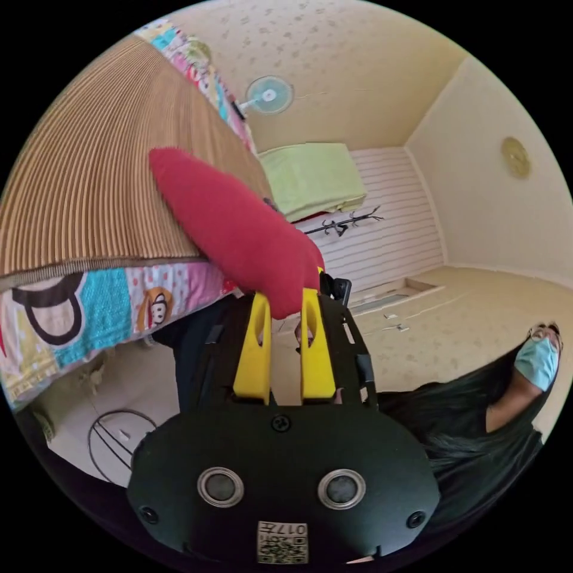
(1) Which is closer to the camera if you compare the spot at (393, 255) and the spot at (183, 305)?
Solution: The spot at (183, 305).
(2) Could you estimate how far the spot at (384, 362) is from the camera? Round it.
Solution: Approximately 88cm.
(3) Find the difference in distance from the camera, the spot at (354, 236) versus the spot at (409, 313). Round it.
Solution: Approximately 83cm.
